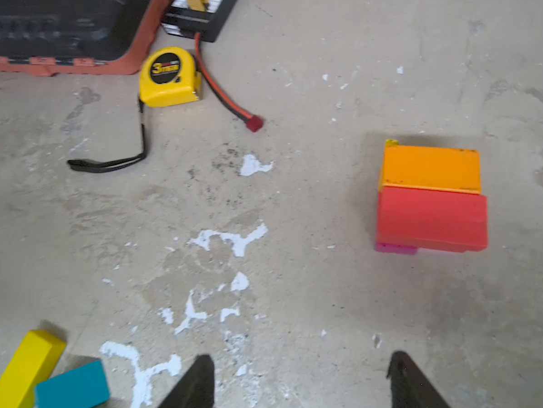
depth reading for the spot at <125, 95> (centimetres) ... 35.4
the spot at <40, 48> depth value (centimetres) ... 34.2
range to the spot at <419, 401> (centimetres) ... 6.7
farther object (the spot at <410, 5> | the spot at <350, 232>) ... spot at <410, 5>
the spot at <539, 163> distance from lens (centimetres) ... 22.1
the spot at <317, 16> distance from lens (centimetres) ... 32.7
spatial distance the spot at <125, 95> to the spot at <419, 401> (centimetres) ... 37.8
